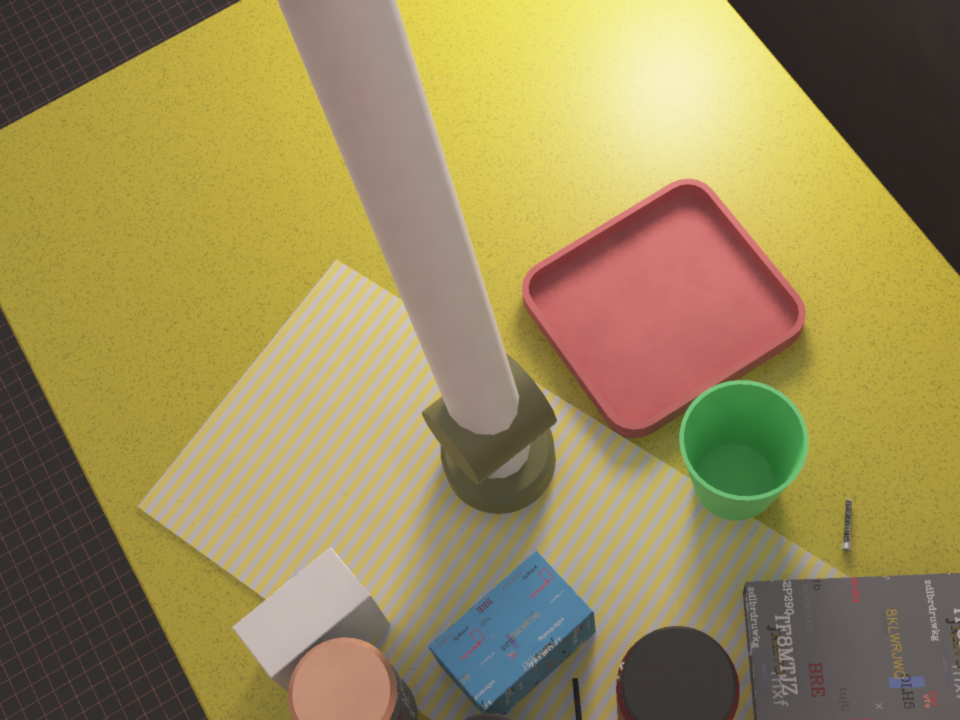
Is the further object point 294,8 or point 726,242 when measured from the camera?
point 726,242

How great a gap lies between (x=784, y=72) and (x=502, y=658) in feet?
1.879

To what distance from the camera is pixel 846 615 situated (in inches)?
40.64

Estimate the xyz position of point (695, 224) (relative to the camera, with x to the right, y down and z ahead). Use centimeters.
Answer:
(17.8, -11.2, 119.7)

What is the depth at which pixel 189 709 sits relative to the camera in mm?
1883

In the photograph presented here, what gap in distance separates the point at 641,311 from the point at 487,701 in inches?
13.73

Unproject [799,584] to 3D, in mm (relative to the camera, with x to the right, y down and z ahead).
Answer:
(230, 162, 1044)

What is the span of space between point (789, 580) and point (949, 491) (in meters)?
0.151

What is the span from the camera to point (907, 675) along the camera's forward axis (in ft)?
3.320

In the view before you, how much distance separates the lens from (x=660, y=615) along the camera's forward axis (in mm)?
1074

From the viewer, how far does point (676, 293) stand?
1.174m

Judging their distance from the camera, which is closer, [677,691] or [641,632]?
[677,691]

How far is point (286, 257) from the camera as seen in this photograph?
122.5 cm

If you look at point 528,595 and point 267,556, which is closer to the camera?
point 528,595

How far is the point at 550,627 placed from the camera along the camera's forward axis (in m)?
1.011

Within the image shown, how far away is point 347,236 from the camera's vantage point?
1.227 m

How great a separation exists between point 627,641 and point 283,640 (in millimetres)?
255
